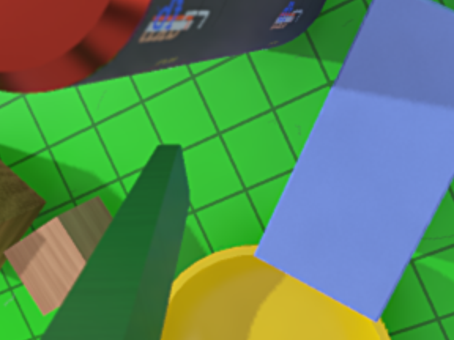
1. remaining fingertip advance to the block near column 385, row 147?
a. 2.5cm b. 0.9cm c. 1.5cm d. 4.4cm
a
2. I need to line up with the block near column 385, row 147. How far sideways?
right by 0.6cm
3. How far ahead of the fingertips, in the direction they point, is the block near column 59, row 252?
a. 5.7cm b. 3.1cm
a
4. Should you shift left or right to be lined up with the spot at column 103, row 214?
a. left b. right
a
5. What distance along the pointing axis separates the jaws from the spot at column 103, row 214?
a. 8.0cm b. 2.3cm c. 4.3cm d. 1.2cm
a
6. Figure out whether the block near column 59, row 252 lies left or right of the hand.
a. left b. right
a
